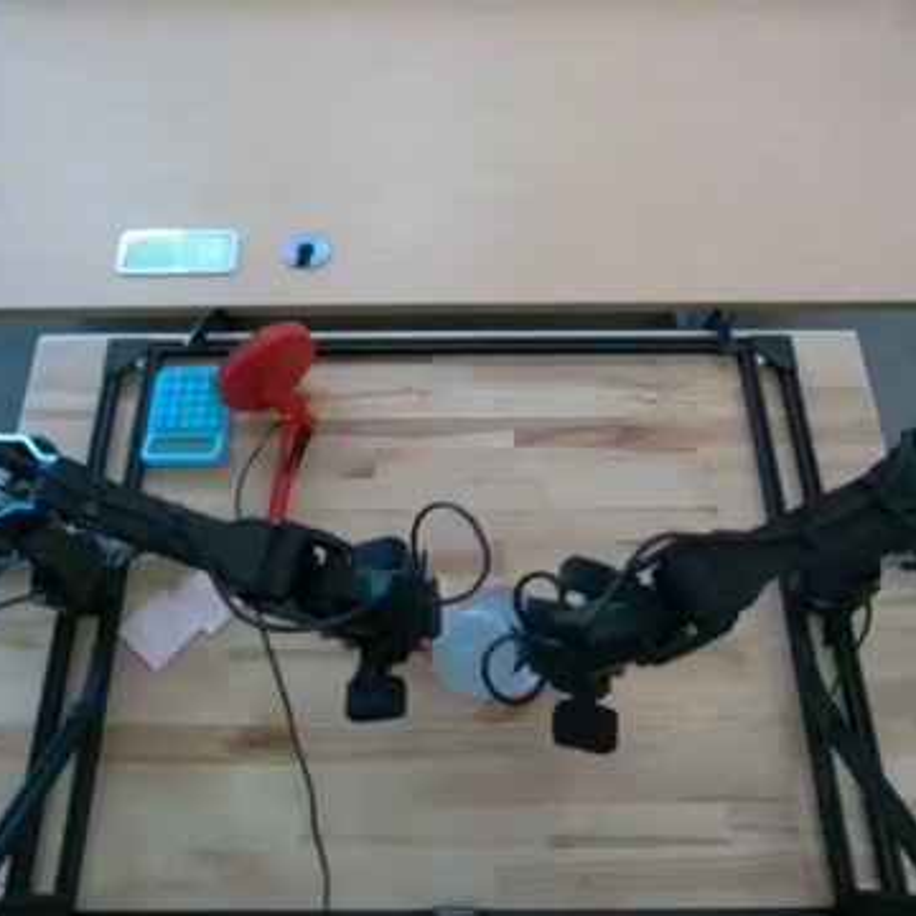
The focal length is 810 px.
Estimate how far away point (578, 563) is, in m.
0.81
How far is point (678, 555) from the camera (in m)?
0.64
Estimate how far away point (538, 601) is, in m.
0.75
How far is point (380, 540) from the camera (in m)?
0.86
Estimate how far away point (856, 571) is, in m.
0.86
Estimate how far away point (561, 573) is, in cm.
82.0
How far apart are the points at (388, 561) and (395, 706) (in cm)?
14.7
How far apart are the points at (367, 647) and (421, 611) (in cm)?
11.4
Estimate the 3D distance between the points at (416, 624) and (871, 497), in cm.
38.2
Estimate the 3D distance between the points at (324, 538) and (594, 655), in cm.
24.9
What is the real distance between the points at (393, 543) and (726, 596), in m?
0.35
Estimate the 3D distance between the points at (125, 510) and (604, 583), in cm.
45.7
